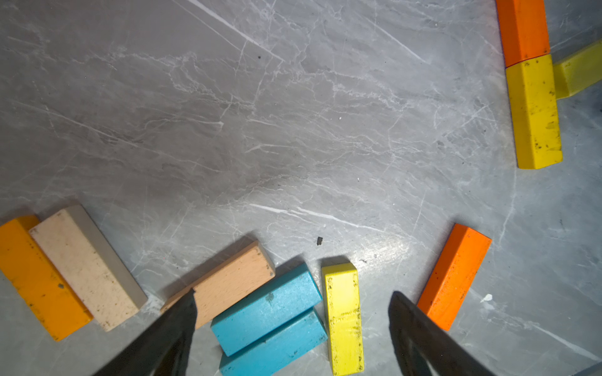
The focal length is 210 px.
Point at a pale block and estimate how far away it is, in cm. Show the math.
Position in the image: (88, 267)
Opposite edges: (52, 215), (129, 317)
Size in pixels = √((129 - 52)² + (317 - 215)²) = 128 px
Real size ≈ 8.9 cm
Depth = focal length · real size / size in pixels = 210 · 8.9 / 128 = 14.6 cm
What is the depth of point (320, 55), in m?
0.175
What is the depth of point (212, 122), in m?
0.170
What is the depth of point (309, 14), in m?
0.172
